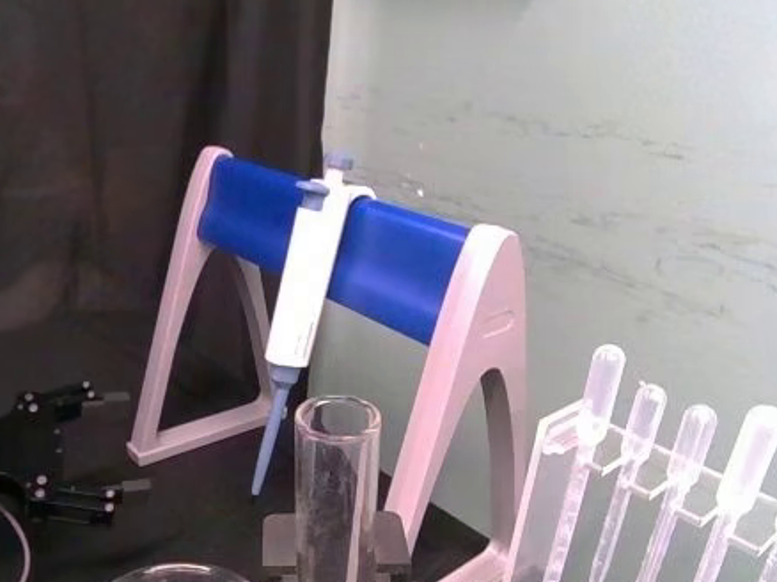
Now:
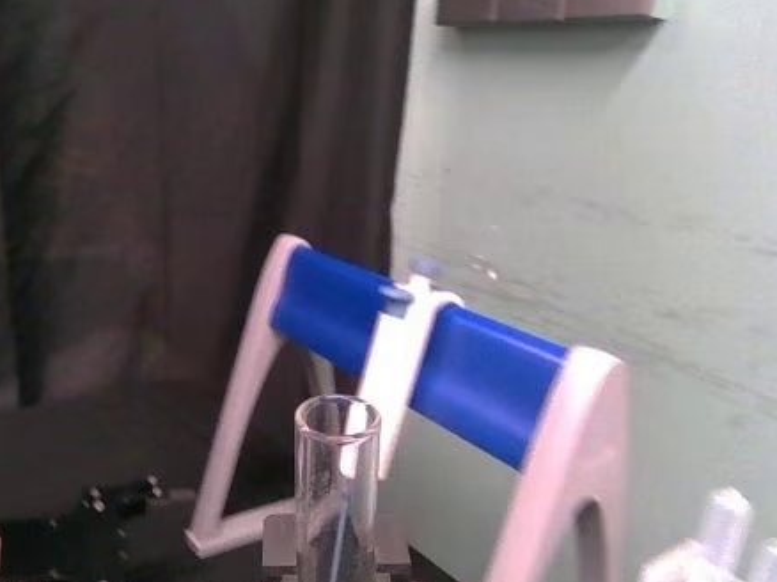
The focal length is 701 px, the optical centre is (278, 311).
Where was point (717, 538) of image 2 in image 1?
[600, 390]
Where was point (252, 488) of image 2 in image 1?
[190, 403]
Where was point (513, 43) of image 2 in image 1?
out of view
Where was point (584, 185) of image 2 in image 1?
[503, 98]
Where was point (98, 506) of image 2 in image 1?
[32, 408]
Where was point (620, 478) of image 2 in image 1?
[519, 349]
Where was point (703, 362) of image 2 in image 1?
[613, 264]
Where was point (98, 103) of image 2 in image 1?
[16, 24]
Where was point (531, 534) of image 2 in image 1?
[438, 401]
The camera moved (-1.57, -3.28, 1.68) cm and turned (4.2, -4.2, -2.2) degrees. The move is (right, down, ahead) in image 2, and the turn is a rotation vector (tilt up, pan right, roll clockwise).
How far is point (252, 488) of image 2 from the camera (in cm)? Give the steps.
In image 1: (190, 403)
Lens distortion: small
With the camera's turn undone = (190, 403) rotated by (-4.2, 4.2, 2.2) degrees = (237, 453)
Parallax in y = 453 - 488 = -35 px
Pixels from centre = 453 - 311 = 142 px
Depth = (focal length * move down - pixels from centre * move ahead) / parallax = (701 * (-3.28) - 142 * 1.68) / (-35) = (-2299.28 - 238.56) / (-35) = -2537.84 / (-35) = 72.5 cm
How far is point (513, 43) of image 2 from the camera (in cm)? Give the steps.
In image 1: out of view, so can't triangulate
Depth by eye ~ 80.5 cm
